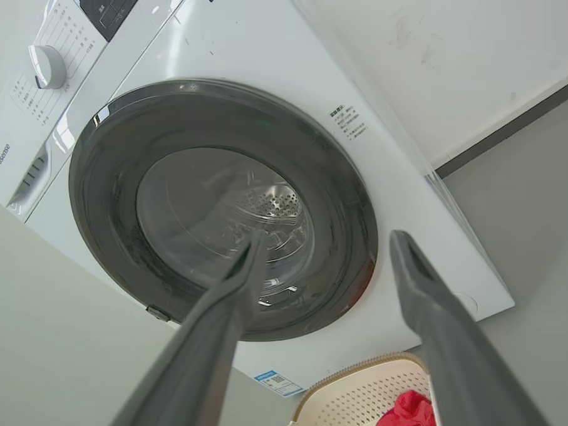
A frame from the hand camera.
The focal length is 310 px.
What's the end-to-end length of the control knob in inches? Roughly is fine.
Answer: 2 inches
